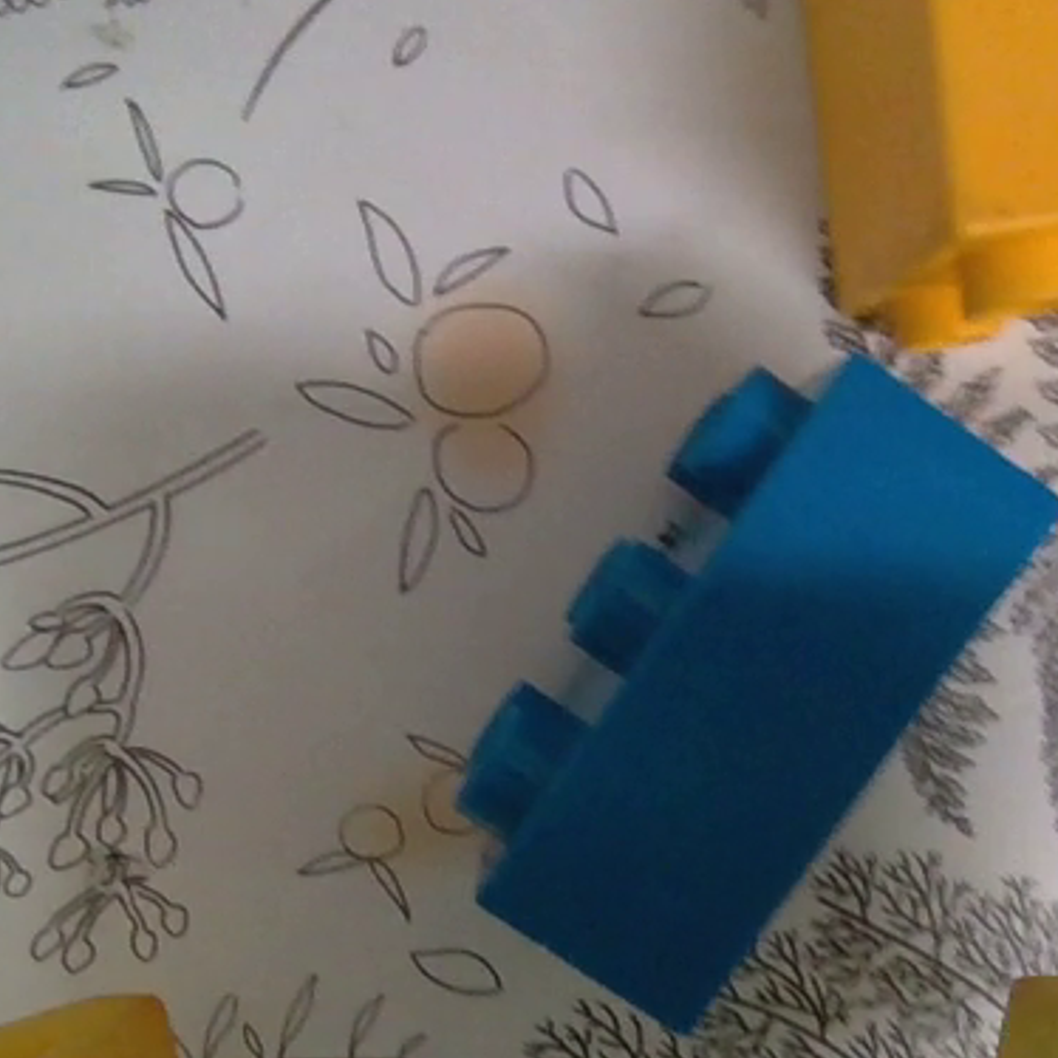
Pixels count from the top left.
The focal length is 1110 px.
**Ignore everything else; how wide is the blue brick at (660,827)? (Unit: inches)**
Roughly 1.0 in.

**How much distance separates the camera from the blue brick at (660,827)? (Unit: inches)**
Roughly 3.1 in.

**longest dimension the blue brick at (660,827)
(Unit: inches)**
Roughly 1.9 in.

